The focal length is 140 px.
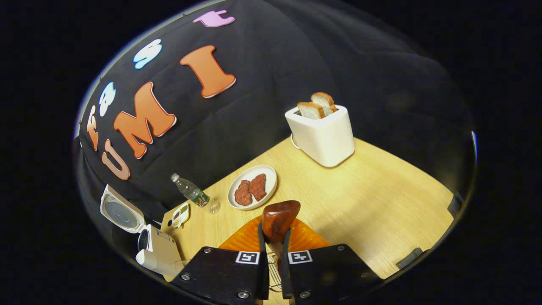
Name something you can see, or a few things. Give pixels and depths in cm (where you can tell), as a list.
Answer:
- small divided dish (181,214): 51.5 cm
- wooden spoon (279,218): 9.5 cm
- cooker (159,252)
- small water bottle (192,192)
- white toaster (324,137): 29.0 cm
- wooden table (381,199): 20.4 cm

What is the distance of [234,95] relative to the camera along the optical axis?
1.695ft

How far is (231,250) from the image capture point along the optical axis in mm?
66

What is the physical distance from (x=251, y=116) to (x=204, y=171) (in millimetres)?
393

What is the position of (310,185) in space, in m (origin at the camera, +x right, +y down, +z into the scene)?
(0.103, 0.092, 0.350)

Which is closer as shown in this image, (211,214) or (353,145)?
(353,145)

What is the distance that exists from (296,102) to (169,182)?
0.84 m

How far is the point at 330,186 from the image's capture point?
0.31 m

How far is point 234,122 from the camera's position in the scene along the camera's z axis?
22.55 inches

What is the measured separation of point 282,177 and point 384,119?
0.57 metres

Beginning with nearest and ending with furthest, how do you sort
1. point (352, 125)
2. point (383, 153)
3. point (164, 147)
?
point (383, 153) < point (164, 147) < point (352, 125)

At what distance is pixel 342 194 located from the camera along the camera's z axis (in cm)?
27.6

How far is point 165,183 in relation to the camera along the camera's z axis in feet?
1.92

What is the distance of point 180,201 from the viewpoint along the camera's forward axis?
673 millimetres

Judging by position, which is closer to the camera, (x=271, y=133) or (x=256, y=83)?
(x=256, y=83)

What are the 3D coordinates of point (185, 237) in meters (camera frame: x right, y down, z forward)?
(-0.364, 0.390, 0.381)

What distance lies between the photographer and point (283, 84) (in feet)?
1.79

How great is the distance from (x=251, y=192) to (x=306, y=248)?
1.206 ft
